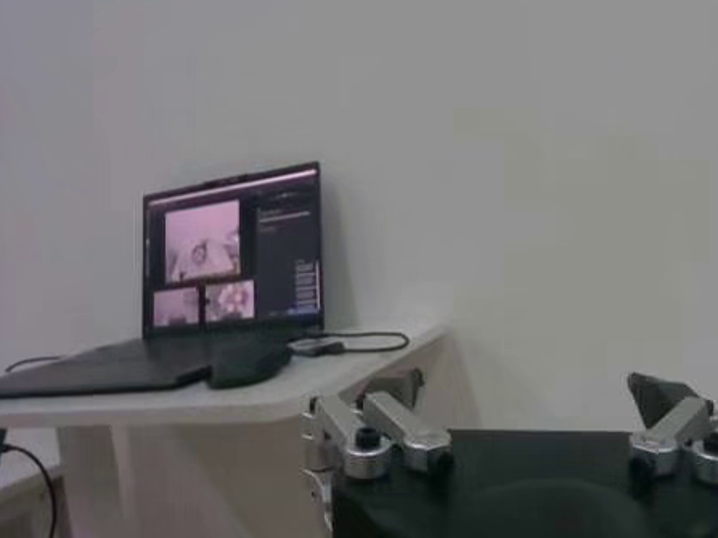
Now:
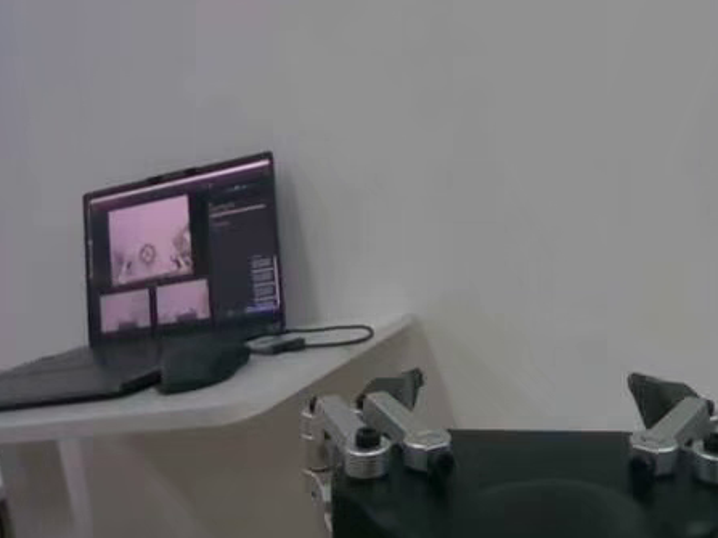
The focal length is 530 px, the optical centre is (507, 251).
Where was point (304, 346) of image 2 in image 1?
[343, 350]
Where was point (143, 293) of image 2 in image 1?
[193, 291]
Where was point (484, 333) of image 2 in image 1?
[514, 345]
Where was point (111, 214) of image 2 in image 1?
[168, 215]
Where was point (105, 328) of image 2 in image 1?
[157, 322]
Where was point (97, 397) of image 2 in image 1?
[152, 388]
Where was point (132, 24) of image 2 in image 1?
[196, 38]
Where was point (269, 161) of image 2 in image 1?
[315, 170]
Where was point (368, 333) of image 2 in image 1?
[404, 340]
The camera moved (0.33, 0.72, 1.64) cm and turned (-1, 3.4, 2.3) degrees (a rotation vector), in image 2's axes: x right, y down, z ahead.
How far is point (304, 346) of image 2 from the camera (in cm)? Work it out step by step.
Match in image 1: (343, 350)
Lens distortion: small
With the camera's turn undone = (343, 350) rotated by (1, -3.4, -2.3) degrees = (312, 350)
Parallax in x = 312 − 304 = 8 px, too small to triangulate
Estimated depth ≈ 58.3 cm
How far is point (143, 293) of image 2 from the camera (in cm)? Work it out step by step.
Match in image 1: (193, 291)
Lens distortion: small
With the camera's turn undone = (193, 291) rotated by (1, -3.4, -2.3) degrees = (151, 297)
Parallax in x = 151 − 143 = 8 px, too small to triangulate
Estimated depth ≈ 79.7 cm
